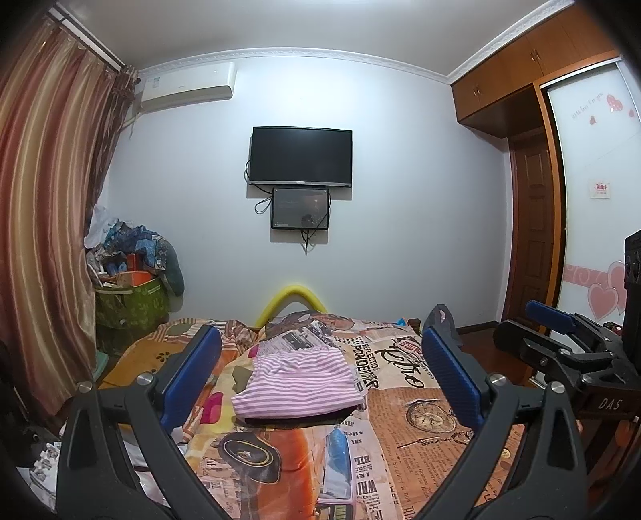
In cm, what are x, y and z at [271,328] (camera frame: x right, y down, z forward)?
(-22.1, 31.0, 103.6)

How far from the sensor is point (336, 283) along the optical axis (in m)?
1.822

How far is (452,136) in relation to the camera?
1.792 m

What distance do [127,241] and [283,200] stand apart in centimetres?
116.2

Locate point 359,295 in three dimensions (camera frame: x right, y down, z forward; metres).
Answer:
(0.294, 0.286, 1.858)

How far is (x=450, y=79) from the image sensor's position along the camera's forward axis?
1.659m

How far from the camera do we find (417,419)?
46.4cm

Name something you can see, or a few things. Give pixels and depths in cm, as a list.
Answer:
- folded pink-striped pants (299,386): 54.5 cm

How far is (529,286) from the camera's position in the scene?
1649 mm

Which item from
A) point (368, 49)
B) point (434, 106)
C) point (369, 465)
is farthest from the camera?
point (434, 106)

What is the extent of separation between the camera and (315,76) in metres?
1.593

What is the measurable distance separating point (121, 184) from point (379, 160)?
2.136 m

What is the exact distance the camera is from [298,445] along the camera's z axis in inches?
16.14

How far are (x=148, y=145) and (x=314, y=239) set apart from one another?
1.596m

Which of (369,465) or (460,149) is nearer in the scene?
(369,465)

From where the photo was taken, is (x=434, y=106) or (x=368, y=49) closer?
(x=368, y=49)

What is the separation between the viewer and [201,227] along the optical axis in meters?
1.637

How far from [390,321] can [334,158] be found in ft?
4.400
